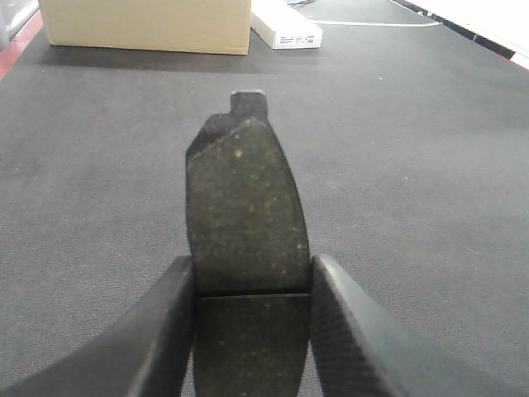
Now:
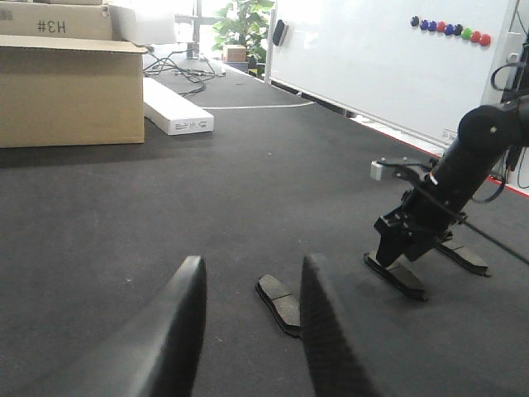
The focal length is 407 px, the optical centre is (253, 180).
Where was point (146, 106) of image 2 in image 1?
[252, 15]
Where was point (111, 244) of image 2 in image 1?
hidden
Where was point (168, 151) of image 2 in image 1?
[270, 66]
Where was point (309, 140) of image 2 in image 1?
[429, 66]
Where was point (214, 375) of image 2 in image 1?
hidden
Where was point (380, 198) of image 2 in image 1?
[508, 142]
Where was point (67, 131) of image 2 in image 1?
[174, 36]
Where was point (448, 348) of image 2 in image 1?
out of view
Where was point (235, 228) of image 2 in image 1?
[334, 155]
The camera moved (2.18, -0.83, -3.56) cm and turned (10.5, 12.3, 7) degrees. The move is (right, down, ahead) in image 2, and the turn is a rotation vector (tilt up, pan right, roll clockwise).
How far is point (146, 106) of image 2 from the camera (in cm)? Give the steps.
Match in image 1: (252, 15)
Lens distortion: small
Corrected for the turn = (252, 15) rotated by (-10.5, -12.3, -7) degrees = (150, 100)
Parallax in y = 100 − 106 = -6 px, too small to triangulate
Depth ≈ 125.3 cm
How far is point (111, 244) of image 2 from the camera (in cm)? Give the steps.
Match in image 1: hidden, so can't triangulate
Depth ≈ 63.1 cm
